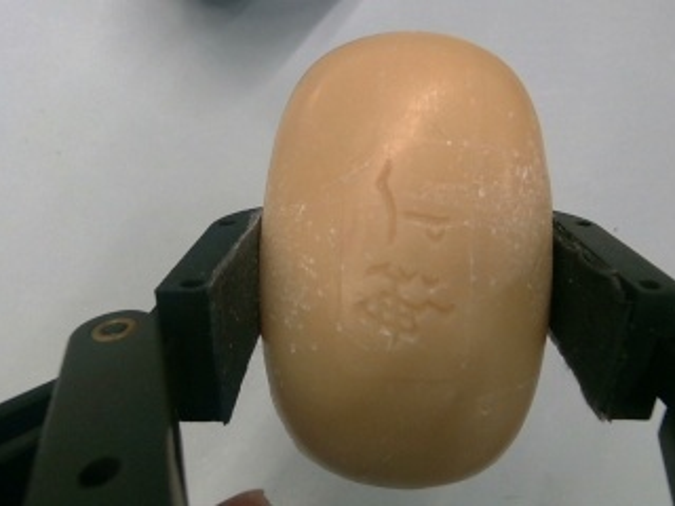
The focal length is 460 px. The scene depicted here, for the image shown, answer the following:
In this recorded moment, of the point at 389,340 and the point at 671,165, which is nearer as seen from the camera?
the point at 389,340

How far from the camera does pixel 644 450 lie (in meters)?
0.174

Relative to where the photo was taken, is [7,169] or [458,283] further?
[7,169]

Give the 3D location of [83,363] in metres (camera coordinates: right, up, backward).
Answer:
(-0.035, -0.016, -0.066)

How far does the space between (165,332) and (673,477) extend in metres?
0.082

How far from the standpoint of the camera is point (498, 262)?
74 mm

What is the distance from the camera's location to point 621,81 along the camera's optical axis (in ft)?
0.663

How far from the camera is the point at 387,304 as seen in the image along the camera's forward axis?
7.3 centimetres

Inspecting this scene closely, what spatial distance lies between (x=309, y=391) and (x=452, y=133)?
5.0 cm

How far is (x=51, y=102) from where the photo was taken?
0.708ft

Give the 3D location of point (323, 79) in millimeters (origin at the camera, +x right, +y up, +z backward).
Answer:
(-2, 32, -84)

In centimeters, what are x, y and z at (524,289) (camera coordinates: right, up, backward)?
(3.3, -0.6, -7.7)

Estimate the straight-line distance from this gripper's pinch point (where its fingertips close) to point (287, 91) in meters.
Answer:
0.129

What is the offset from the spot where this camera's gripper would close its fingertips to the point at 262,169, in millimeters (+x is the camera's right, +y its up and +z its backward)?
(-45, 32, -98)

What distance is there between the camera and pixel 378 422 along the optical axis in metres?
0.078

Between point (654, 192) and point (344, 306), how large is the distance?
0.186 meters

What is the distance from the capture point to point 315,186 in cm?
7.8

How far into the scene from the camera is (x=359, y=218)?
74mm

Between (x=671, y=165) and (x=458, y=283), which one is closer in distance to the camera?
(x=458, y=283)

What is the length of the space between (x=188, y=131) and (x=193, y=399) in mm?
159

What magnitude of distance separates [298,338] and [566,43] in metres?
0.205

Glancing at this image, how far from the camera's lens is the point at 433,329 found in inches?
2.89

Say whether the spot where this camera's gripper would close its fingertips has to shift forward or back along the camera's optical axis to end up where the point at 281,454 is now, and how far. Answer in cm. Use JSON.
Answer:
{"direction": "forward", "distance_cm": 7.7}

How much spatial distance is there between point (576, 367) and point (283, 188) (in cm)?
6.4

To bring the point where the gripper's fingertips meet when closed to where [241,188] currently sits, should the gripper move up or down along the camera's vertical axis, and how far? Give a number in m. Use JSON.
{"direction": "up", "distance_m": 0.024}
